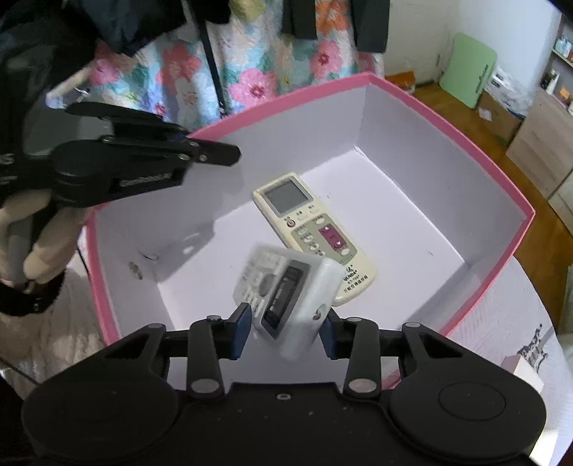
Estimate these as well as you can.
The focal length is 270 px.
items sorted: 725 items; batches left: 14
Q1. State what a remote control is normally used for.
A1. It is used to operate a device, such as a television or air conditioner, from a distance.

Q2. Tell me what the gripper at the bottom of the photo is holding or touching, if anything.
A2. It appears to be holding a pale, blurry remote-like device between its black fingers.

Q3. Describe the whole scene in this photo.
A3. A white box with a pink rim sits in the middle of the view, with two pale remote-like devices inside it. Black robotic grippers reach in from the left side and the bottom edge. Behind the box are a colourful floral fabric, a wooden floor and some other household items.

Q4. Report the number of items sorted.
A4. 725 items have been sorted.

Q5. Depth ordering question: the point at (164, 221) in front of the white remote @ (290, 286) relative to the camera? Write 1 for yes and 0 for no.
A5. 0

